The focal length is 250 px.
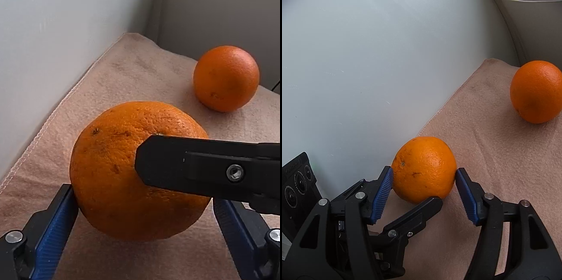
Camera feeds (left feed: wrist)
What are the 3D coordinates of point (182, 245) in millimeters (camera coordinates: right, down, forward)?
(25, 64, 139)

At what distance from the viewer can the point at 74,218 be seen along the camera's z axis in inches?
4.27

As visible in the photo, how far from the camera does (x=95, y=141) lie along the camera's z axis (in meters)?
0.10

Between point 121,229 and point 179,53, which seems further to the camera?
point 179,53

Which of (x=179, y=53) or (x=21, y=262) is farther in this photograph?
(x=179, y=53)

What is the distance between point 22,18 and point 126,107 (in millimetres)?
68

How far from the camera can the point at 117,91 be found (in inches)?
8.48

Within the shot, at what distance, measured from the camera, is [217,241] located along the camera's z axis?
14.4cm

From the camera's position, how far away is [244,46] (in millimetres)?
381

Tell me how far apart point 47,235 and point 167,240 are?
0.08 metres

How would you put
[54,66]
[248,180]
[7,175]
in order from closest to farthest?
[248,180]
[7,175]
[54,66]

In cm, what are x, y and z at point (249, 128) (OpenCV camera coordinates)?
(10.7, -1.0, 22.5)

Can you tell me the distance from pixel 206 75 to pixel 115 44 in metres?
0.12

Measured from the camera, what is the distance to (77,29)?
16.4 cm

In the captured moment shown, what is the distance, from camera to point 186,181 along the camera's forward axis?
7.9 centimetres

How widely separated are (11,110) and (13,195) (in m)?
0.05

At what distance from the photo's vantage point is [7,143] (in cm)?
13.1

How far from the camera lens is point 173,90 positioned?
239 mm

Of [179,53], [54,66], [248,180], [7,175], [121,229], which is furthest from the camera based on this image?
[179,53]

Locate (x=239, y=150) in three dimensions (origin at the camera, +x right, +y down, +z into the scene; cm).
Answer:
(2.9, 0.3, 6.8)

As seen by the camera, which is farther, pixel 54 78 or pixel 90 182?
pixel 54 78

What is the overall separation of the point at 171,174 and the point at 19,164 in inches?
4.07
